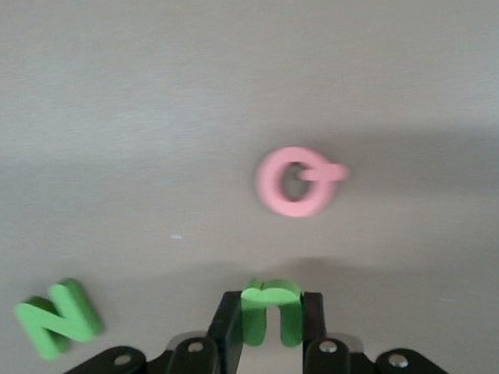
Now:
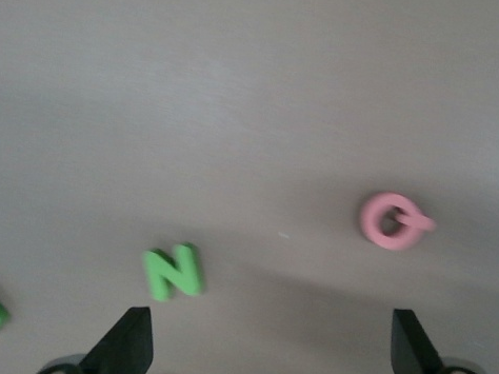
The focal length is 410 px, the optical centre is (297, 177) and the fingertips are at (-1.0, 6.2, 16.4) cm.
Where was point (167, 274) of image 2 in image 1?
[49, 324]
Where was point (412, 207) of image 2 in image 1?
[313, 157]
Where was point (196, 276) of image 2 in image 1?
[84, 316]
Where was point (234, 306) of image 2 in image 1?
[142, 337]
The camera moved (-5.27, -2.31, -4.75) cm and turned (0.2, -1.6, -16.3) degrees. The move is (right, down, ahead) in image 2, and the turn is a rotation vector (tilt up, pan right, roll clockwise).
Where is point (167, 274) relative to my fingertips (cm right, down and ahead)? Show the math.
Match in image 1: (49, 324)
Lens distortion: small
With the camera's turn undone = (49, 324) rotated by (-0.2, 1.6, 16.3) degrees = (33, 250)
Parallax in x = 33 - 167 = -134 px
Pixels from centre = 33 - 297 = -264 px
Depth = (focal length * move right - pixels from centre * move ahead) / parallax = (410 * (-5.27) - (-264) * (-4.75)) / (-134) = (-2160.7 - 1254) / (-134) = -3414.7 / (-134) = 25.5 cm
Right of the camera = (x - centre x) * depth / focal length = (167 - 297) * 25.5 / 410 = -8.1 cm
Down from the camera = (y - centre y) * depth / focal length = (274 - 177) * 25.5 / 410 = 6.0 cm
From the fingertips = (right, down, depth) - fingertips = (-8.1, 6.0, 25.5) - (-1.0, 6.2, 16.4) = (-7.1, -0.2, 9.1) cm
Between the fingers? no
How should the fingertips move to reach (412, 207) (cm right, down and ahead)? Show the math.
Match in image 1: (313, 157)
Lens distortion: small
With the camera's turn undone = (313, 157) rotated by (-0.2, 1.6, 16.3) degrees = (329, 165)
Parallax in x = 329 - 412 = -83 px
Pixels from centre = 329 - 297 = 32 px
Depth = (focal length * move right - pixels from centre * move ahead) / parallax = (410 * (-5.27) - 32 * (-4.75)) / (-83) = (-2160.7 - (-152)) / (-83) = -2008.7 / (-83) = 24.2 cm
Right of the camera = (x - centre x) * depth / focal length = (412 - 297) * 24.2 / 410 = 6.8 cm
Down from the camera = (y - centre y) * depth / focal length = (207 - 177) * 24.2 / 410 = 1.8 cm
From the fingertips = (right, down, depth) - fingertips = (6.8, 1.8, 24.2) - (-1.0, 6.2, 16.4) = (7.8, -4.4, 7.8) cm
Between the fingers? no
